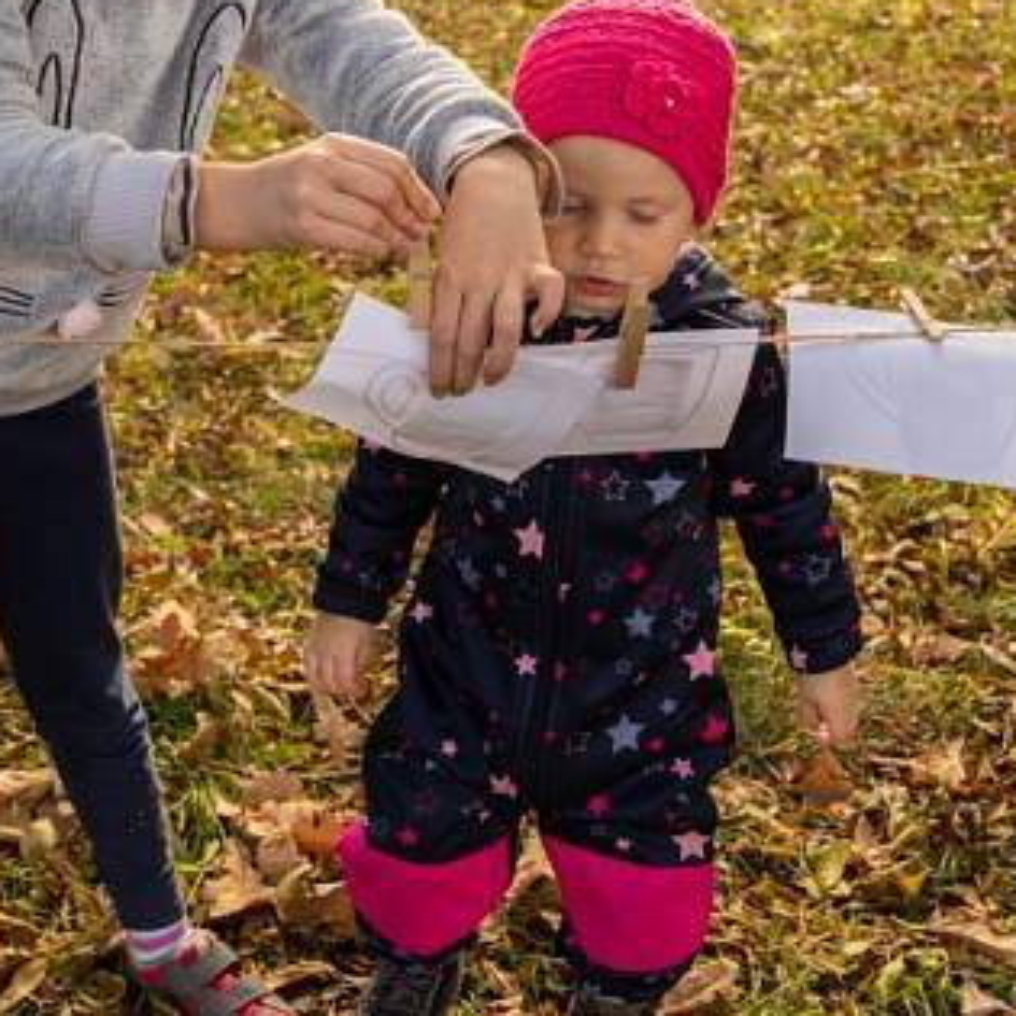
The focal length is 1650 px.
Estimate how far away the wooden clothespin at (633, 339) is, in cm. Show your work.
Endpoints: (637, 288), (625, 390)
Real span ≈ 12.3 cm
Apparent span = √((637 - 625)² + (390 - 288)²) = 103 px
Distance = focal length · real span / apparent span = 1650 · 12.3 / 103 = 197.0 cm
